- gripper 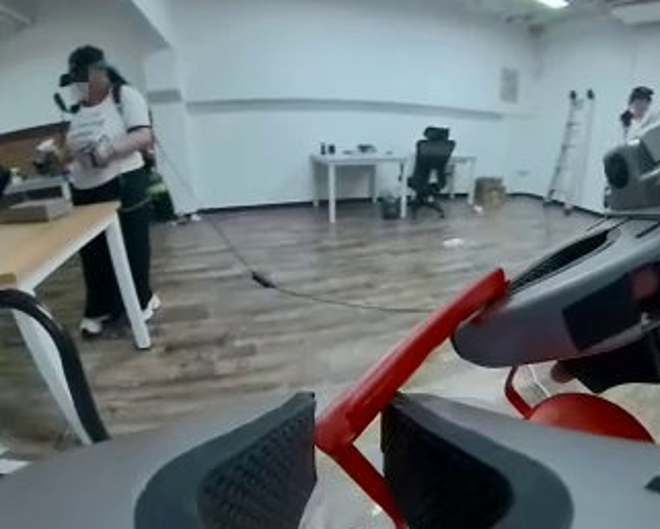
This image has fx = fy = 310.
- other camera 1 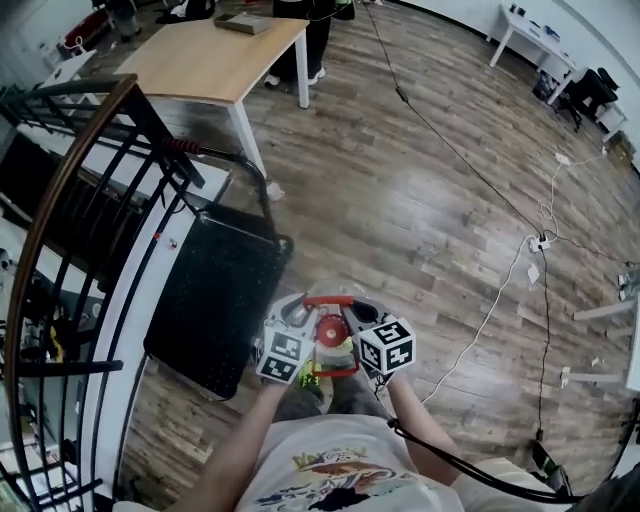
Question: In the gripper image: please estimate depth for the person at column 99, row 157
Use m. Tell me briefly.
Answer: 1.25 m or so.

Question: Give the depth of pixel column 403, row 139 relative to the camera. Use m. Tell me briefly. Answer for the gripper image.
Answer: Looks like 4.38 m.

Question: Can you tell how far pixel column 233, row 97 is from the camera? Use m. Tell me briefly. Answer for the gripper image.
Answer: I'd say 3.60 m.

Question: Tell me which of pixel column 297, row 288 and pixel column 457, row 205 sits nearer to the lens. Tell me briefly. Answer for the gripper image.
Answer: Pixel column 297, row 288, I think.

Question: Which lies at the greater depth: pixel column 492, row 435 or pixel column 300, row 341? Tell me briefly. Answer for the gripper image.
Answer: That's pixel column 300, row 341.

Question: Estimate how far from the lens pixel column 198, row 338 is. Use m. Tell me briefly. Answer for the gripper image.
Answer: 1.62 m, roughly.

